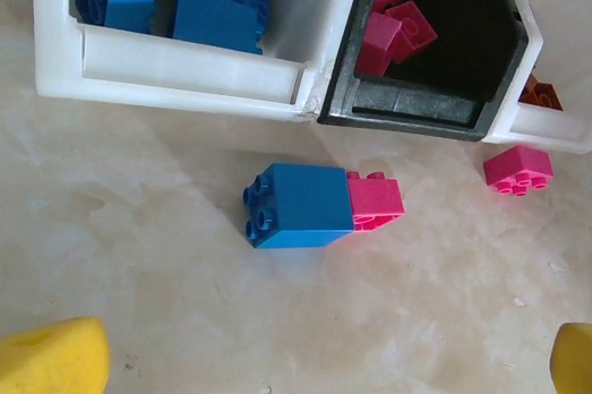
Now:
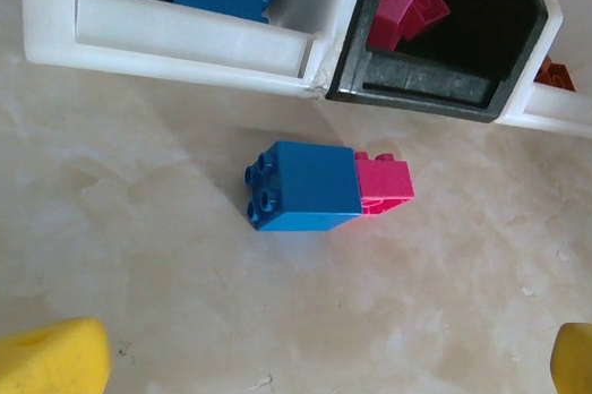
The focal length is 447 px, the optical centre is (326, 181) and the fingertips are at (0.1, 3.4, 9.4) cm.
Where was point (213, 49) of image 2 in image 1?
[210, 80]
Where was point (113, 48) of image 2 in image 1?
[118, 81]
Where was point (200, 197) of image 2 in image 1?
[201, 218]
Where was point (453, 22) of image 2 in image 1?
[440, 46]
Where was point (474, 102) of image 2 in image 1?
[461, 122]
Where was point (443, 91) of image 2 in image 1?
[430, 112]
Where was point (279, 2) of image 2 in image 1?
[272, 33]
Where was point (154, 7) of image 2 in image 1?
[155, 43]
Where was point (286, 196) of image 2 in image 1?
[282, 215]
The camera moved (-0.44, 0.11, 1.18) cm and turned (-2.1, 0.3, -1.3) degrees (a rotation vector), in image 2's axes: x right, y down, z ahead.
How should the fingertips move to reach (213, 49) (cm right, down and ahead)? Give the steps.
Match in image 1: (210, 80)
Lens distortion: small, but the point shifts too little to triangulate reliably
Estimated depth: about 17.8 cm
Right of the camera = (x - centre x) * depth / focal length = (213 - 326) * 17.8 / 447 = -4.5 cm
Down from the camera = (y - centre y) * depth / focal length = (49 - 181) * 17.8 / 447 = -5.3 cm
From the fingertips = (right, down, depth) - fingertips = (-4.5, -5.3, 17.8) - (0.1, 3.4, 9.4) = (-4.6, -8.7, 8.4) cm
Would the fingertips close on that exact spot? no
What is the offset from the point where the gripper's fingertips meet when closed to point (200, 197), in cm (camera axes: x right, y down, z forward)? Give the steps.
Match in image 1: (201, 218)
Lens distortion: small
Corrected for the turn = (201, 218) rotated by (2.1, -0.3, 1.3) degrees = (198, 199)
Parallax in x = 198 - 200 = -2 px, too small to triangulate
Estimated depth: about 19.4 cm
Right of the camera = (x - centre x) * depth / focal length = (200 - 326) * 19.4 / 447 = -5.5 cm
Down from the camera = (y - centre y) * depth / focal length = (197 - 181) * 19.4 / 447 = 0.7 cm
From the fingertips = (right, down, depth) - fingertips = (-5.5, 0.7, 19.4) - (0.1, 3.4, 9.4) = (-5.6, -2.7, 10.0) cm
Would the fingertips close on that exact spot? no
